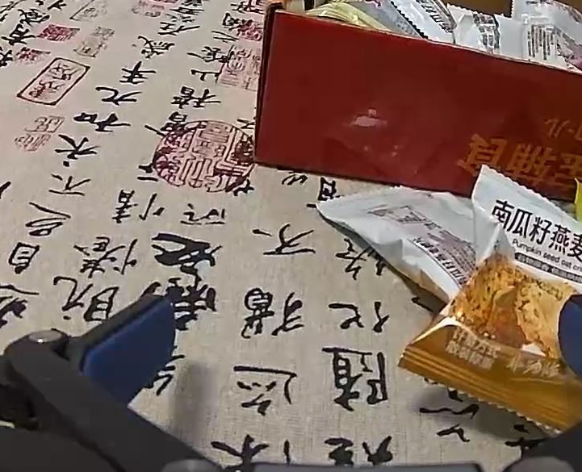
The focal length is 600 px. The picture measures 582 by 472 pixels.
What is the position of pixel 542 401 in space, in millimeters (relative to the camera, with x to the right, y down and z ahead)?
(67, 47, 152)

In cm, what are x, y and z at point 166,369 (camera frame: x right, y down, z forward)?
(-3.7, 4.0, 17.3)

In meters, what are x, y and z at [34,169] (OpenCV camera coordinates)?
(-0.106, -0.024, 0.230)

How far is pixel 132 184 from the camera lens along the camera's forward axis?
0.234m

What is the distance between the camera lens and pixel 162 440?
7.2 centimetres

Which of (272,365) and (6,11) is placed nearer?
(272,365)

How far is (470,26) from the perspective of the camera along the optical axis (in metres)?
0.268

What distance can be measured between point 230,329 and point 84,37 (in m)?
0.222

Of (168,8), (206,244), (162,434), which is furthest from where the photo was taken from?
(168,8)

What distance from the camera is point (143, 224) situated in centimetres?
21.8

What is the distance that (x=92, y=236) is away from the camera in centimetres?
20.9

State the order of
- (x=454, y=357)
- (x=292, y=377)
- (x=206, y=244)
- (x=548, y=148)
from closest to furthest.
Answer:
(x=454, y=357) → (x=292, y=377) → (x=206, y=244) → (x=548, y=148)

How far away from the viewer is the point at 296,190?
24.6 centimetres

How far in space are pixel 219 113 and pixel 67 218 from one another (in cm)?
10.0

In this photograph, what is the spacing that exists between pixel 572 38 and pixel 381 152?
0.243 meters

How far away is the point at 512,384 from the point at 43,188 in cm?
18.1

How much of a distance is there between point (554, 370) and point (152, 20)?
0.311 metres

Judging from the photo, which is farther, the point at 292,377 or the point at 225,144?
the point at 225,144

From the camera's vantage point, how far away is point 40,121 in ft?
0.840

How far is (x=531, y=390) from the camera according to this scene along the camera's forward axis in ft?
0.498

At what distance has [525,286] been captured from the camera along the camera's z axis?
0.553ft

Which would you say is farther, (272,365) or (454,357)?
(272,365)

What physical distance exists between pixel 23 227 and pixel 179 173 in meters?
0.069
